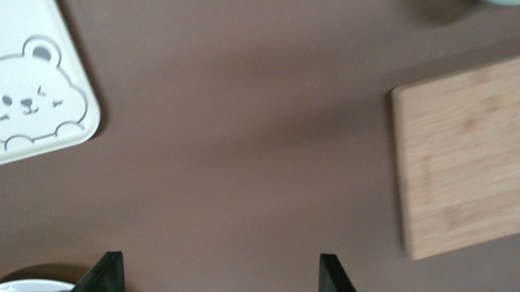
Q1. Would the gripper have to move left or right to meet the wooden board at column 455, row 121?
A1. right

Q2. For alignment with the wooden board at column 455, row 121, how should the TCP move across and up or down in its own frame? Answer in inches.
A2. 10.0 right, 2.2 up

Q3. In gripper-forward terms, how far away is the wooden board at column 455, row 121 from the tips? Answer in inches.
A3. 8.8

